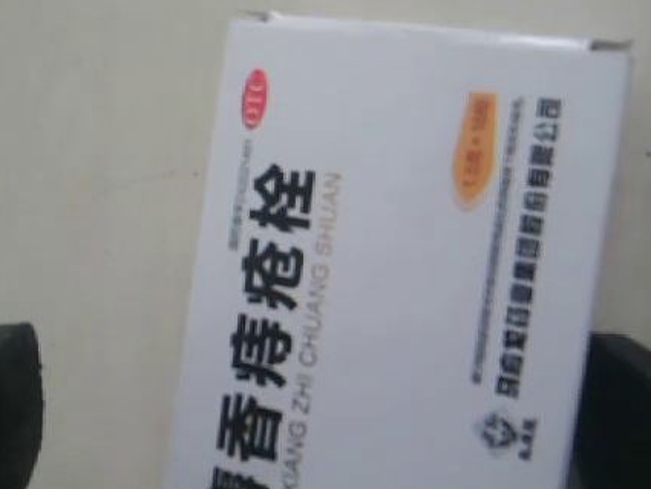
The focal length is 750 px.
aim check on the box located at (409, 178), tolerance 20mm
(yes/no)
No.
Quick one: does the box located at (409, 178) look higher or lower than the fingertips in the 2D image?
Higher.
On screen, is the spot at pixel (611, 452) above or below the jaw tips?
Below.
